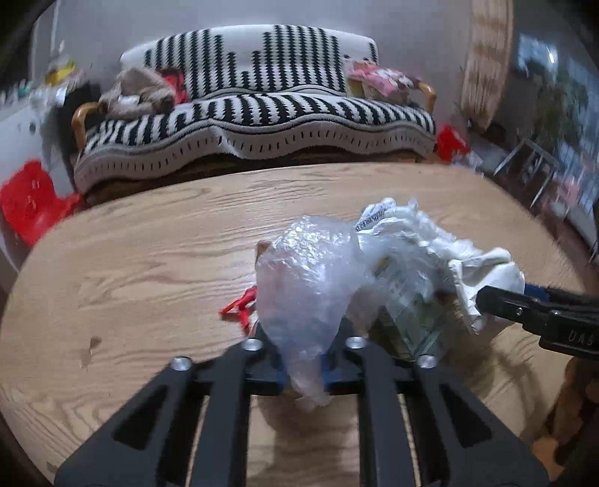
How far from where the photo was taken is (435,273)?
0.148 m

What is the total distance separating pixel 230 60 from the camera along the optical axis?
89.5 cm

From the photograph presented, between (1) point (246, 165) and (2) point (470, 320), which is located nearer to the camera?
(2) point (470, 320)

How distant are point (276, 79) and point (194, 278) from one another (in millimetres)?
1201

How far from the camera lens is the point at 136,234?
0.259 meters

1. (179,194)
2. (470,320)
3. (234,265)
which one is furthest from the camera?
(179,194)

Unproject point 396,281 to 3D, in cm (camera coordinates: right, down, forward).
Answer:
(6.8, 2.8, 15.2)

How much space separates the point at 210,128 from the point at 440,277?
75.7cm

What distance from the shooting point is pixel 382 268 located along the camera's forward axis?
5.98 inches

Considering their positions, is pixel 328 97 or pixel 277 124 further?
pixel 328 97

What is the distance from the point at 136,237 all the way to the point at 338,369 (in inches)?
11.86

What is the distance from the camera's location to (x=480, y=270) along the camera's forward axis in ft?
0.431

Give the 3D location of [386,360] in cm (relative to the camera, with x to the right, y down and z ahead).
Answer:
(3.0, 4.1, 6.9)

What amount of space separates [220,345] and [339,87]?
4.561ft

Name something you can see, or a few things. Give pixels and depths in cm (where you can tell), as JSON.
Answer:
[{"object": "sofa", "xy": [258, 112], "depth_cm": 70.3}, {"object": "clear plastic bag", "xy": [307, 277]}, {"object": "wooden table", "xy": [131, 243], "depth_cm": 24.5}, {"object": "small red scrap", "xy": [240, 305], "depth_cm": 19.1}]

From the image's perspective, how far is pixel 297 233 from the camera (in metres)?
0.105

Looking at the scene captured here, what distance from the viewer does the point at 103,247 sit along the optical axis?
0.237 meters

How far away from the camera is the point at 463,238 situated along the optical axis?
0.933 feet
